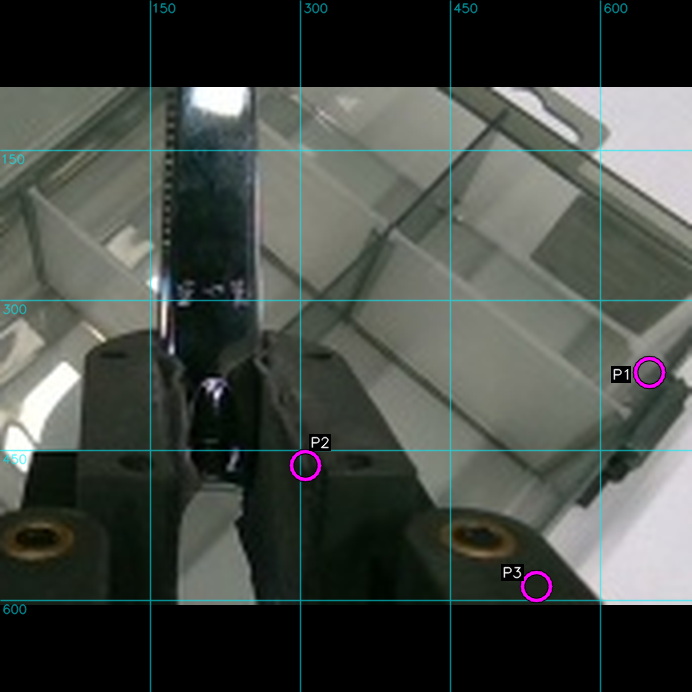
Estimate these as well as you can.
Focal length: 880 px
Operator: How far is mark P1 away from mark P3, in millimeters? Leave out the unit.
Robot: 146
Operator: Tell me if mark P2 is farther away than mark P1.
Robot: No.
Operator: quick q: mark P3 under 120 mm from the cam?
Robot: Yes.
